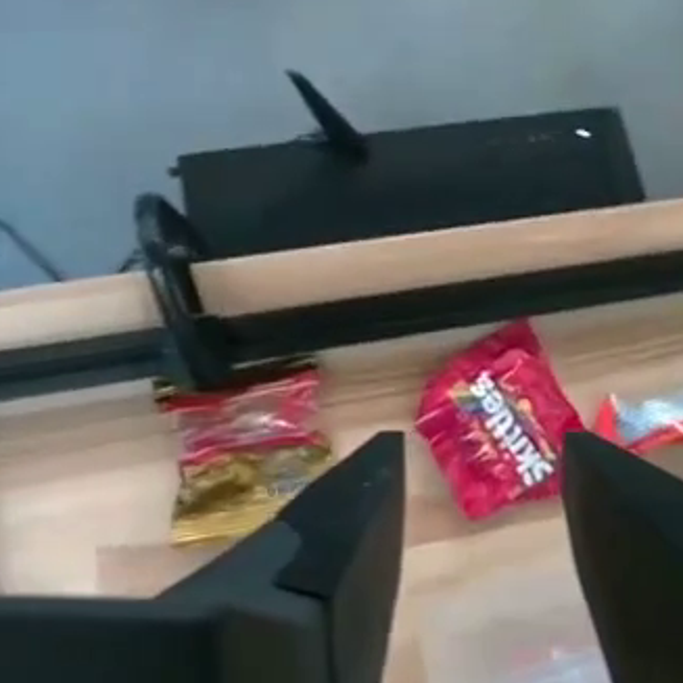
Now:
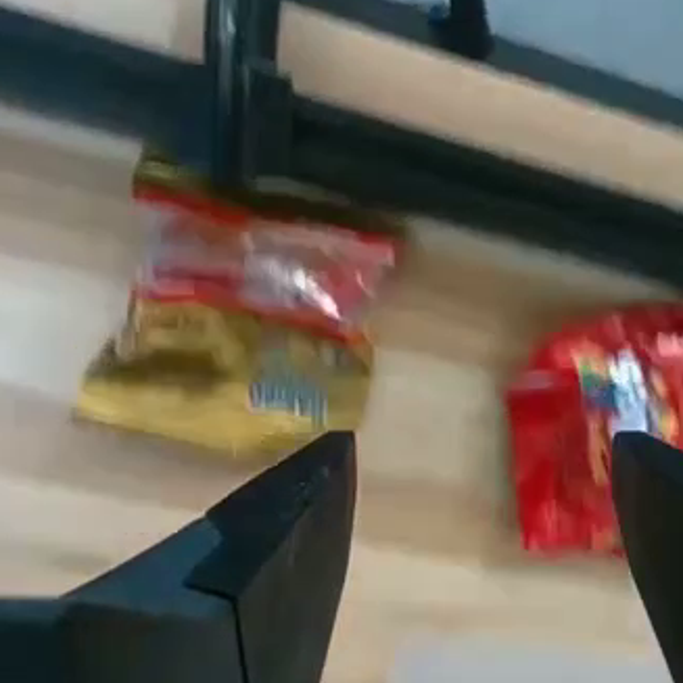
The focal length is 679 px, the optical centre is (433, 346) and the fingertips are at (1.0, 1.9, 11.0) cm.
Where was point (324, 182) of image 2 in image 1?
[259, 357]
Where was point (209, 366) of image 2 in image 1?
[238, 487]
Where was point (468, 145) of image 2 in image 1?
[331, 300]
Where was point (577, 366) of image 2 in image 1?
[451, 395]
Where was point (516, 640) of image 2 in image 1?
[491, 576]
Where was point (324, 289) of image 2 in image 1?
[282, 415]
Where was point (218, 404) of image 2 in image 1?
[251, 505]
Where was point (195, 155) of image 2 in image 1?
[181, 377]
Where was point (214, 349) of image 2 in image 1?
[236, 476]
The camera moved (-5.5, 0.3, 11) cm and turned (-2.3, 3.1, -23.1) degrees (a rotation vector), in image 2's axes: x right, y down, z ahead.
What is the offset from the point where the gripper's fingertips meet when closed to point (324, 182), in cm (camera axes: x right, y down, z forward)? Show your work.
Match in image 1: (259, 357)
Lens distortion: small
With the camera's turn undone = (259, 357) rotated by (2.3, -3.1, 23.1) degrees = (235, 253)
Shift in x = 235 - 324 = -89 px
Pixels from centre = 235 - 433 = -198 px
Depth = (focal length · move right - pixels from centre · move ahead) / shift = (679 · (-5.5) - (-198) · 11) / (-89) = (-3734.5 - (-2178)) / (-89) = -1556.5 / (-89) = 17.5 cm
Right of the camera = (x - centre x) · depth / focal length = (324 - 433) · 17.5 / 679 = -2.8 cm
Down from the camera = (y - centre y) · depth / focal length = (182 - 346) · 17.5 / 679 = -4.2 cm
From the fingertips = (right, down, depth) - fingertips = (-2.8, -4.2, 17.5) - (1.0, 1.9, 11.0) = (-3.8, -6.1, 6.5) cm
Between the fingers? no
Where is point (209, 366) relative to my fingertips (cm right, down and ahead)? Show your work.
Match in image 1: (238, 487)
Lens distortion: small
With the camera's turn undone = (238, 487) rotated by (2.3, -3.1, 23.1) degrees = (164, 366)
Shift in x = 164 - 209 = -45 px
Pixels from centre = 164 - 433 = -269 px
Depth = (focal length · move right - pixels from centre · move ahead) / shift = (679 · (-5.5) - (-269) · 11) / (-45) = (-3734.5 - (-2959)) / (-45) = -775.5 / (-45) = 17.2 cm
Right of the camera = (x - centre x) · depth / focal length = (209 - 433) · 17.2 / 679 = -5.7 cm
Down from the camera = (y - centre y) · depth / focal length = (366 - 346) · 17.2 / 679 = 0.5 cm
From the fingertips = (right, down, depth) - fingertips = (-5.7, 0.5, 17.2) - (1.0, 1.9, 11.0) = (-6.7, -1.4, 6.2) cm
Between the fingers? no
